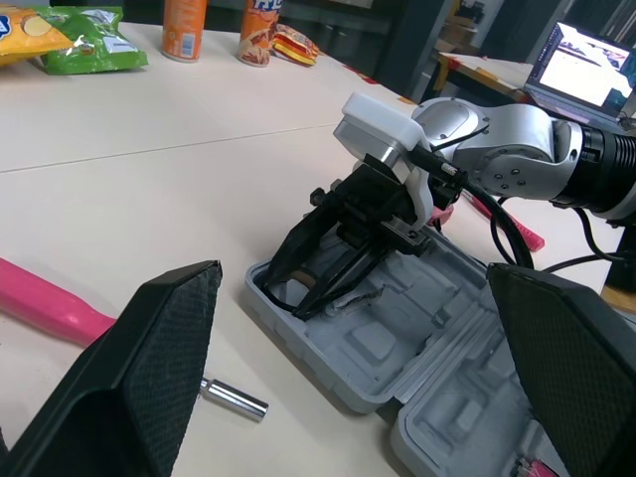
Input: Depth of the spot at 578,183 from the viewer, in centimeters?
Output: About 26.7 cm.
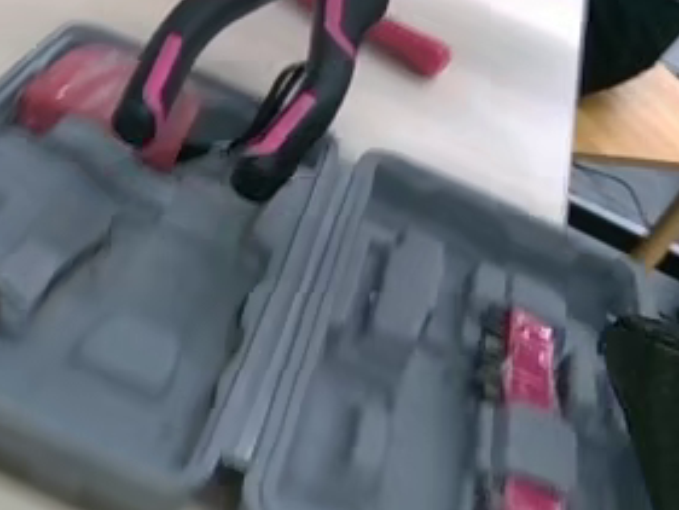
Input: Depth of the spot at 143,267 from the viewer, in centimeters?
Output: About 28.3 cm.
